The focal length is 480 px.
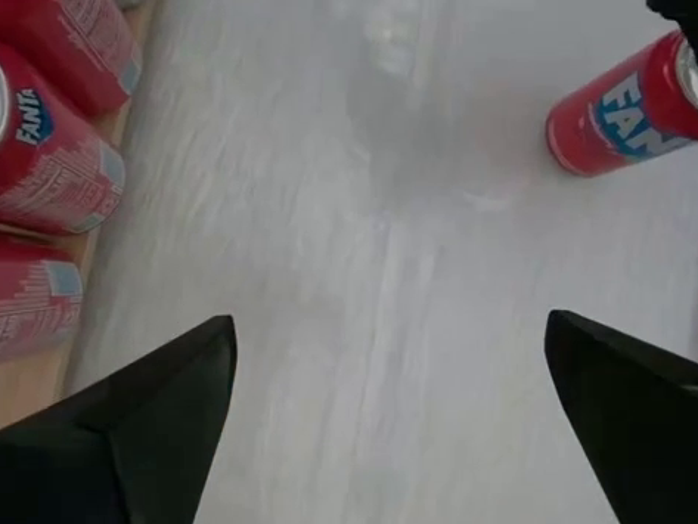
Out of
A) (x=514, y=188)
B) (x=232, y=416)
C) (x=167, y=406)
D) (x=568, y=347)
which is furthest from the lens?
(x=514, y=188)

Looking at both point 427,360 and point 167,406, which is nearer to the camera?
point 167,406

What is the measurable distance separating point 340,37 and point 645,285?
0.305 meters

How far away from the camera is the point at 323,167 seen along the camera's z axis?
0.345 meters

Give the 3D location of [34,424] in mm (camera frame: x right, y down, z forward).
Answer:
(-41, 21, 61)

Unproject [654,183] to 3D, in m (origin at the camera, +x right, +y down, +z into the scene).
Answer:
(0.247, -0.063, 0.389)

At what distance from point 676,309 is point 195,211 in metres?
0.379

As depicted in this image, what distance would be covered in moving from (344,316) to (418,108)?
16.3cm

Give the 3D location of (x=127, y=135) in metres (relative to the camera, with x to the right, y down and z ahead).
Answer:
(-0.150, -0.086, 0.322)

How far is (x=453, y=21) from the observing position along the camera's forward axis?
0.367 m

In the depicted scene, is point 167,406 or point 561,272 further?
point 561,272

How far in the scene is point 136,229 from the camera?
320 mm

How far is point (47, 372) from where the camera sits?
26.7 cm

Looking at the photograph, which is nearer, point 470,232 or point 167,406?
point 167,406

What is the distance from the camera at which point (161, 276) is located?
32.2 cm

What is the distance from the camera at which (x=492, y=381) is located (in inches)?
14.08

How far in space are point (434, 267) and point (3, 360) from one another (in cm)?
26.3

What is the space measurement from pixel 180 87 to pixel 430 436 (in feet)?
0.991

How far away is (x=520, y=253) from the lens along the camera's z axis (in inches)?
14.44

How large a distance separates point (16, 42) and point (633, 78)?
308 millimetres

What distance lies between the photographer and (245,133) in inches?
13.24

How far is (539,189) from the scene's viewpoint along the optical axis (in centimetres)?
37.2

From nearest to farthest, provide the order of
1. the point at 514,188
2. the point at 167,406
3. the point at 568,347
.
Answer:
the point at 167,406 → the point at 568,347 → the point at 514,188
